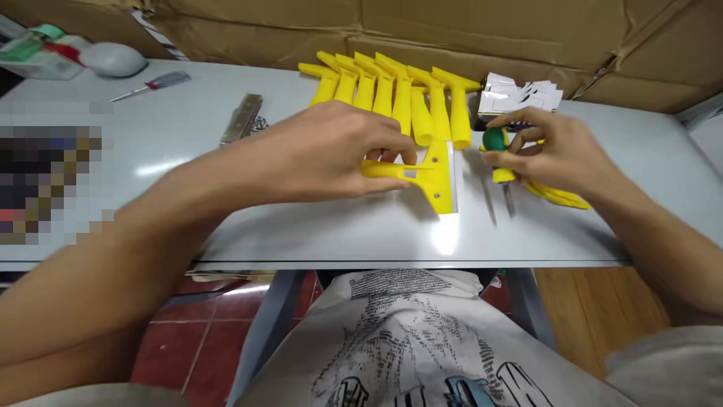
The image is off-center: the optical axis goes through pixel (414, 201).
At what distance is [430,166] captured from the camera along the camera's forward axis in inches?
7.15

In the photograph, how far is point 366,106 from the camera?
0.842ft

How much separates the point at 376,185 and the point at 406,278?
0.324 m

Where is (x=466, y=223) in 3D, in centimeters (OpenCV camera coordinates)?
(6.6, 3.7, 22.9)

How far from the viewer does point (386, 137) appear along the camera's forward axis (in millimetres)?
123

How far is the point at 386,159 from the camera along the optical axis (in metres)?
0.177

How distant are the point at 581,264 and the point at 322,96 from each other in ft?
1.532

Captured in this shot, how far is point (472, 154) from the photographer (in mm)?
268

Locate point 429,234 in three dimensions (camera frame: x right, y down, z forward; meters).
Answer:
(0.019, 0.053, 0.220)

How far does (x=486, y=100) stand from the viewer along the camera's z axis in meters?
0.263

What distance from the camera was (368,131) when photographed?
0.356 ft

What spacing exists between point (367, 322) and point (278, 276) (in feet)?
0.651

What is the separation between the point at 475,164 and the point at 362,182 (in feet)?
0.617

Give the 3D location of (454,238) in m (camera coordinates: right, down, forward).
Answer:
(0.050, 0.061, 0.223)

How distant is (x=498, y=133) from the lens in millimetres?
221

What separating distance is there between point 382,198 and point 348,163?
11.3cm

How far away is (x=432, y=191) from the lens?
7.23 inches
